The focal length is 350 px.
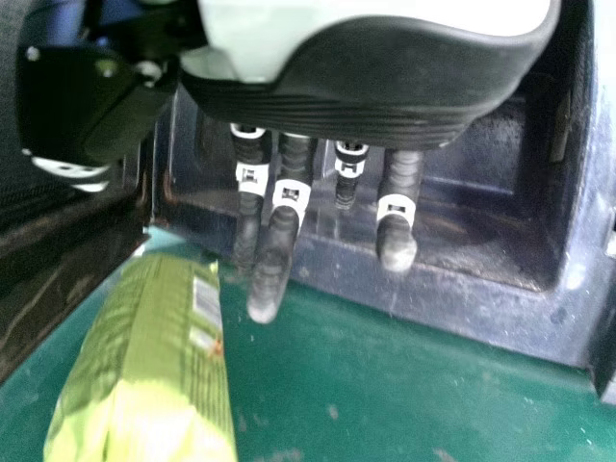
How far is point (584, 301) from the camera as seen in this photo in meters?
0.162

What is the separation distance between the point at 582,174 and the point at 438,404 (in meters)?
0.145

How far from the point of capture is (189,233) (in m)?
0.318

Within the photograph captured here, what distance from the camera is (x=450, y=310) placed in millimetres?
210

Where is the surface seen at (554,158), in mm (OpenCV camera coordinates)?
(234, -50, 303)

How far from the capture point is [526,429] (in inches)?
5.25

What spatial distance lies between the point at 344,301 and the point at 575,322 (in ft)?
0.528

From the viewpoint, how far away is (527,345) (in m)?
0.182

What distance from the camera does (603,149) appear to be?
5.83 inches

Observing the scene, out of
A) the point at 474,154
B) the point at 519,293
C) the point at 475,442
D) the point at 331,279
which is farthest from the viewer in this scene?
the point at 474,154

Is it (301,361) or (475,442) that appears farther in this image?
(301,361)

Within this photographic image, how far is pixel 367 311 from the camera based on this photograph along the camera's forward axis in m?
0.248

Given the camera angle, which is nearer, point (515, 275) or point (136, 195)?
point (515, 275)

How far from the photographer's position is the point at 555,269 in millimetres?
175

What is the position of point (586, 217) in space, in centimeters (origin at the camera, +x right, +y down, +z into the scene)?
(14.5, 0.5, 15.8)

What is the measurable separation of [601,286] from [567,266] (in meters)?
0.025

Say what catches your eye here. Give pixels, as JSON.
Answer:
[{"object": "packet", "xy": [145, 376]}]

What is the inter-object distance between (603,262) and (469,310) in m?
0.087
